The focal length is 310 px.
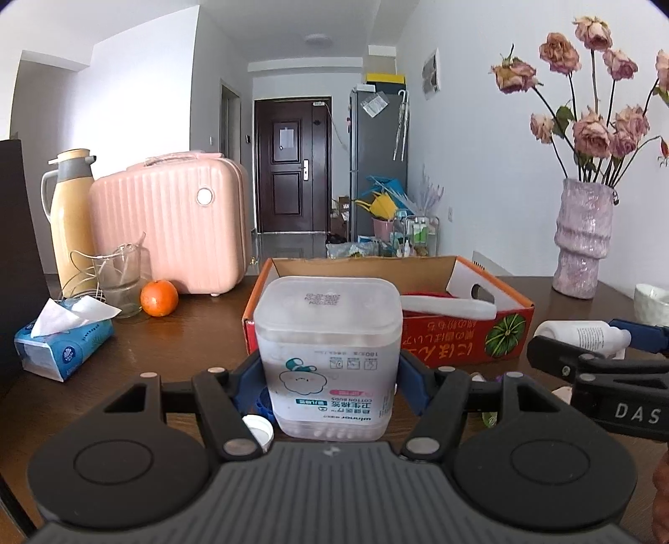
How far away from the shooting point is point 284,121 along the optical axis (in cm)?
432.3

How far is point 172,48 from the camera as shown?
203.4 cm

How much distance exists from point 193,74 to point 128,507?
10.272ft

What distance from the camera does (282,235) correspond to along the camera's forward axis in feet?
15.710

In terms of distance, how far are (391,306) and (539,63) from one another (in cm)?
125.7

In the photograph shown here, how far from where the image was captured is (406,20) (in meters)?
2.282

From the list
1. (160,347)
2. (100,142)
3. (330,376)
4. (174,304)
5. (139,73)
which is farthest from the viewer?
(100,142)

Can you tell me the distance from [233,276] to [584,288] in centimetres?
69.5

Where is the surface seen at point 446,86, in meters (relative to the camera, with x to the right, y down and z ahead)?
(0.754, -1.274, 1.695)

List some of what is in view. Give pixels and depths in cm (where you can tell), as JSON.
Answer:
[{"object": "spray bottle", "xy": [581, 335], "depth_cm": 13.9}, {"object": "vase", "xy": [583, 238], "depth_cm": 47.0}, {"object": "translucent cotton bud box", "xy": [328, 360], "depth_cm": 12.2}, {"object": "white cap", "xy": [257, 427]}, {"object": "tissue pack", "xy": [63, 347]}]

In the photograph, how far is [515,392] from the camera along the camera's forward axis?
7.8 cm

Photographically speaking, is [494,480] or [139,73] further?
[139,73]

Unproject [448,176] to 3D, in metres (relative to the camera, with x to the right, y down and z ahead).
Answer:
(0.756, -0.667, 1.874)

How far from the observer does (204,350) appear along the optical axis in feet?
1.205

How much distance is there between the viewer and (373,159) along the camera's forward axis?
2914 millimetres

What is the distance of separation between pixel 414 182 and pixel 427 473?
9.404 feet

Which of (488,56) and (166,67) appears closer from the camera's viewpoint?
(488,56)

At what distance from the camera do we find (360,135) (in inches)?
111.58
